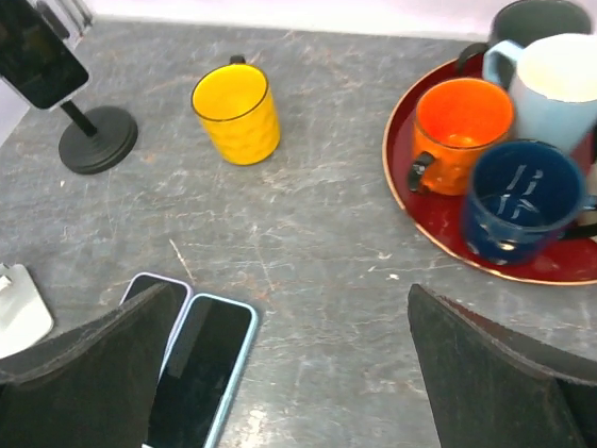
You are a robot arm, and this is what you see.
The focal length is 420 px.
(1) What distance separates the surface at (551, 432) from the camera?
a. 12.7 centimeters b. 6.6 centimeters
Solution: b
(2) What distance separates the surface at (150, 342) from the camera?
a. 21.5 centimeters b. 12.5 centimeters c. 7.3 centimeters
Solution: b
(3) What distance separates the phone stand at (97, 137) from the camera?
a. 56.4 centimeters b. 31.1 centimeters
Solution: a
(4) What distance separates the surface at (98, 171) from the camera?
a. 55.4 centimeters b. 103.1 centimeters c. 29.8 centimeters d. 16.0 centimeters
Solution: a
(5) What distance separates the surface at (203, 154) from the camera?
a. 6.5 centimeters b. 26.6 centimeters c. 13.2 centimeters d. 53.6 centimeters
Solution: d
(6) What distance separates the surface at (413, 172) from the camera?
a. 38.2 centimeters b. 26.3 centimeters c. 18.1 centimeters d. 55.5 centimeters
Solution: a
